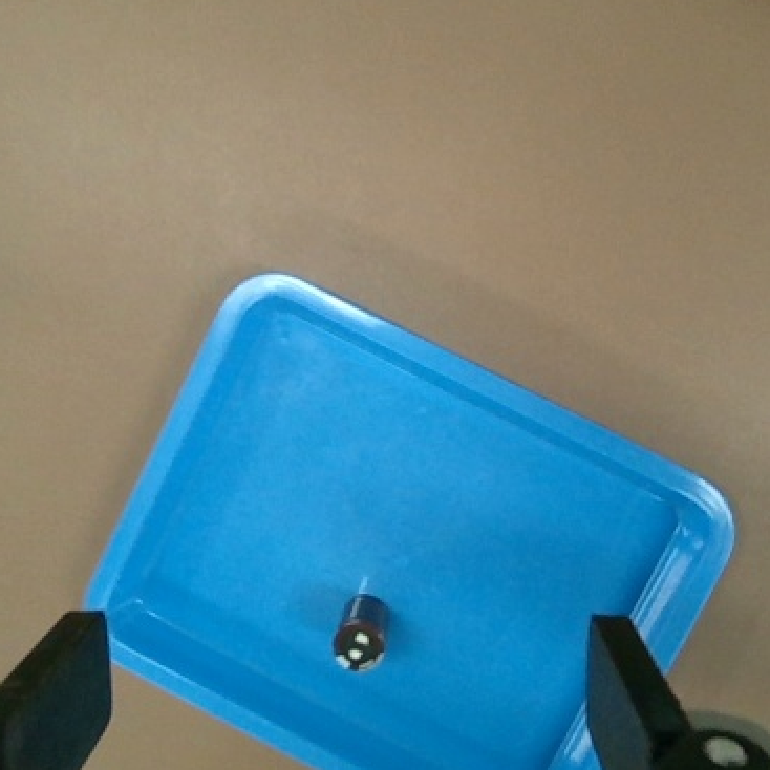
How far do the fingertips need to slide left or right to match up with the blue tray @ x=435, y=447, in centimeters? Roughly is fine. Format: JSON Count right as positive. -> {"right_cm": 3}
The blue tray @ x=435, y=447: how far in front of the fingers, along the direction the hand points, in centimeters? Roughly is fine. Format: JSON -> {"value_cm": 35}
